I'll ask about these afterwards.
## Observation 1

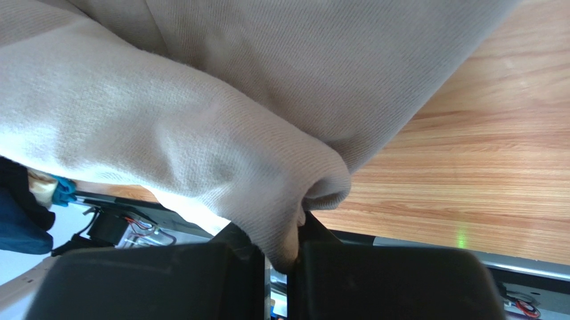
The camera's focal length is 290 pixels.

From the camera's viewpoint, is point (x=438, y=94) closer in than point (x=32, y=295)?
yes

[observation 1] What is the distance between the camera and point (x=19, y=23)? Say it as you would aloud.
ten centimetres

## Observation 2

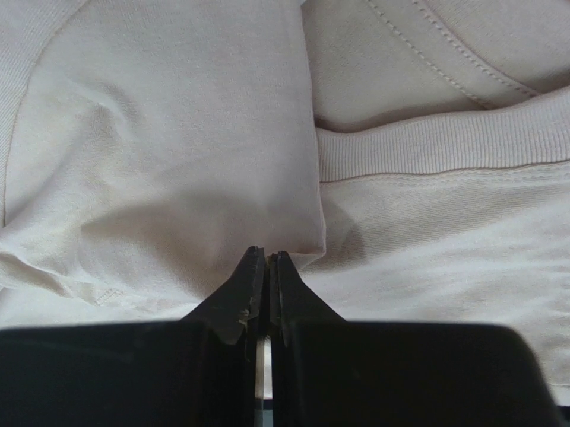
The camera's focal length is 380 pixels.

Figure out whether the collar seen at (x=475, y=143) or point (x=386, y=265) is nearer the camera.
the collar seen at (x=475, y=143)

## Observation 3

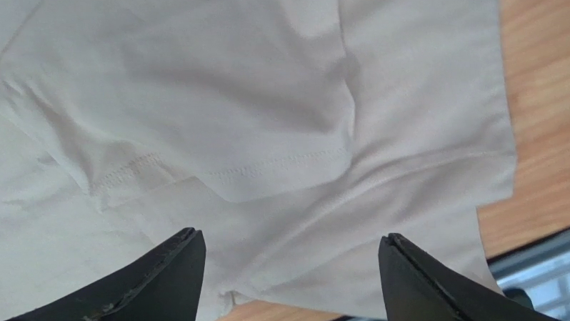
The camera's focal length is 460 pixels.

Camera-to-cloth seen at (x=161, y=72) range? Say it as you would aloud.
twenty-seven centimetres

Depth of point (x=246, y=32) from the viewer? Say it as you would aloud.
twenty-six centimetres

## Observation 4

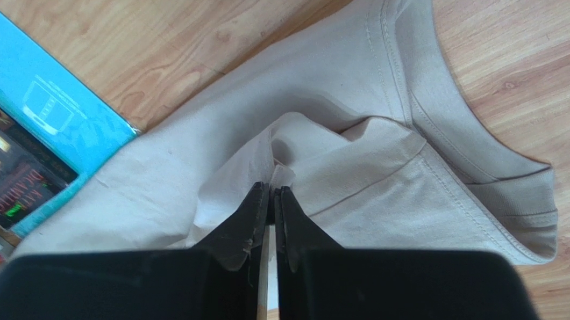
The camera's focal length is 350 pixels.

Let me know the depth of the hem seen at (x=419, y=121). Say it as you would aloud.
twenty centimetres

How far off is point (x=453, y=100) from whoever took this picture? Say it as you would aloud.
nineteen centimetres

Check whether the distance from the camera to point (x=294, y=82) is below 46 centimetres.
yes

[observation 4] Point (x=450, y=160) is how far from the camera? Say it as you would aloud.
twenty-two centimetres

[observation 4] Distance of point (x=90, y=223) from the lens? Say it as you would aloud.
thirty-four centimetres

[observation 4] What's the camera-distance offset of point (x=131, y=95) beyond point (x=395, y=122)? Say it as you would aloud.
five centimetres

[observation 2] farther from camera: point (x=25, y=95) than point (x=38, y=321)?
no

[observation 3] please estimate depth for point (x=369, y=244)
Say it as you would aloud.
thirty-two centimetres

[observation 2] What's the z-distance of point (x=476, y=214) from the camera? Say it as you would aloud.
fourteen centimetres

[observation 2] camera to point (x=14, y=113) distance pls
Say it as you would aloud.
fourteen centimetres

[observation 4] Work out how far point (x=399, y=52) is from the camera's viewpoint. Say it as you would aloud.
eighteen centimetres

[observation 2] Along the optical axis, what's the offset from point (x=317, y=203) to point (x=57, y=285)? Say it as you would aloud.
seven centimetres

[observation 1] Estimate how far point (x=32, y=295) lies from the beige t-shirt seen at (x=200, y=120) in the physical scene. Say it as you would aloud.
fifty-one centimetres

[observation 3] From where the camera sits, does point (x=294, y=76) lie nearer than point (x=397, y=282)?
no

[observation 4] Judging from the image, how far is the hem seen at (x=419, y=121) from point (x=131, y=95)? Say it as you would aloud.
twenty centimetres

